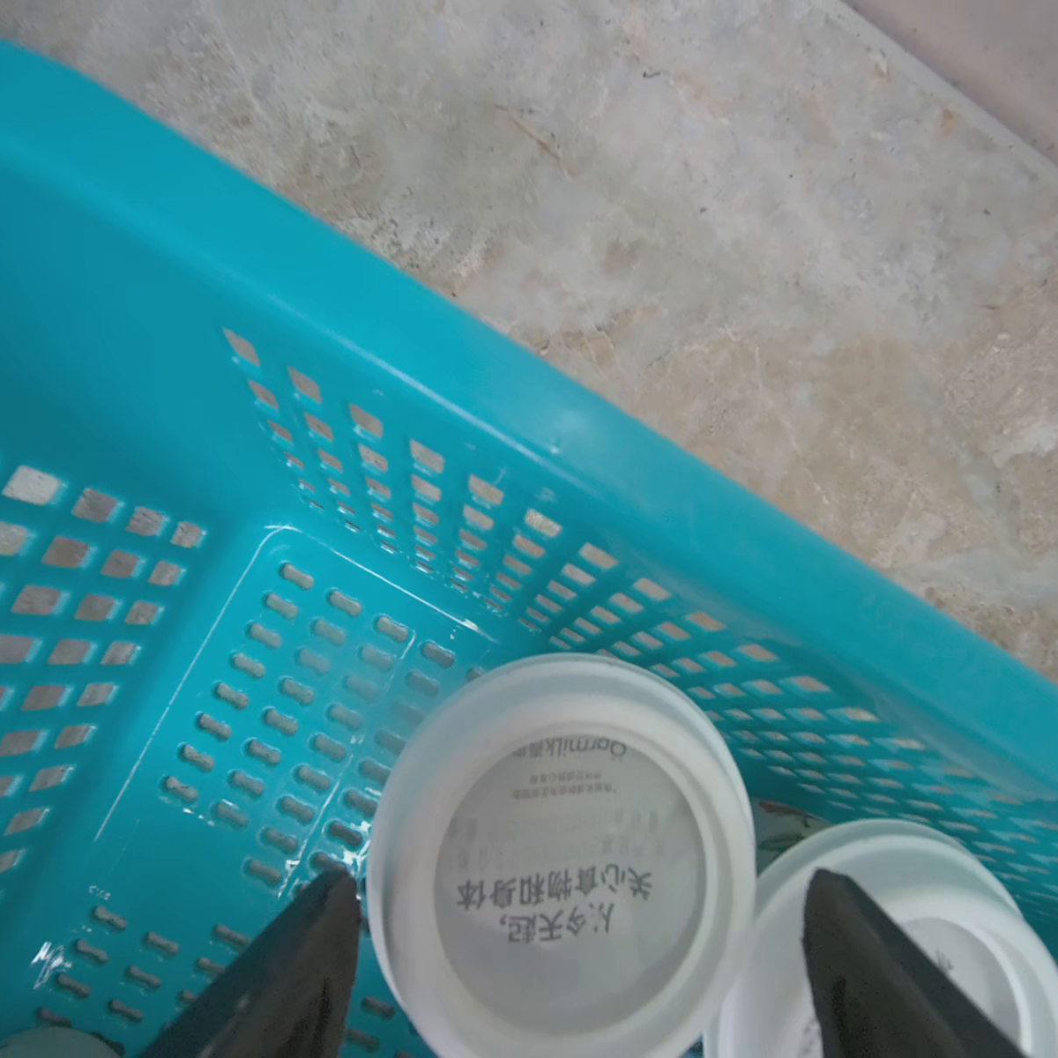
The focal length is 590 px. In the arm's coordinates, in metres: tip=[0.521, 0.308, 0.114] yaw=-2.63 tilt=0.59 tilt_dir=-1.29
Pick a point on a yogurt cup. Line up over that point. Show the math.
Yogurt cup: pixel (573, 916)
Spot straight below the gripper: (577, 871)
Error right in the image ≈ -0.001 m
Error up in the image ≈ -0.008 m
Image right, in the arm's axes = (cos(yaw), sin(yaw)) = (cos(-2.63), sin(-2.63)) = (-0.872, -0.490)
Image up, in the arm's axes = (-sin(yaw), cos(yaw)) = (0.490, -0.872)
Move = error right · image right + error up · image up = -0.001 · (-0.872, -0.490) + (-0.008) · (0.490, -0.872) = (-0.003, 0.007) m
Target = tip + move = (0.521, 0.308) + (-0.003, 0.007) = (0.518, 0.315) m
Distance to move = √((-0.003)² + 0.007²) = 0.008 m
Lined up before the move (within 0.02 m)? 0.008 < 0.02, so yes
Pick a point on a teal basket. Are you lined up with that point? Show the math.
Teal basket: pixel (179, 497)
Spot straight below the gripper: (577, 871)
Error right in the image ≈ -0.096 m
Error up in the image ≈ 0.069 m
Image right, in the arm's axes = (cos(yaw), sin(yaw)) = (cos(-2.63), sin(-2.63)) = (-0.872, -0.490)
Image up, in the arm's axes = (-sin(yaw), cos(yaw)) = (0.490, -0.872)
Move = error right · image right + error up · image up = -0.096 · (-0.872, -0.490) + 0.069 · (0.490, -0.872) = (0.118, -0.013) m
Target = tip + move = (0.521, 0.308) + (0.118, -0.013) = (0.639, 0.295) m
Distance to move = √(0.118² + (-0.013)²) = 0.119 m
Lined up (within 0.02 m)? 0.119 ≥ 0.02, so no
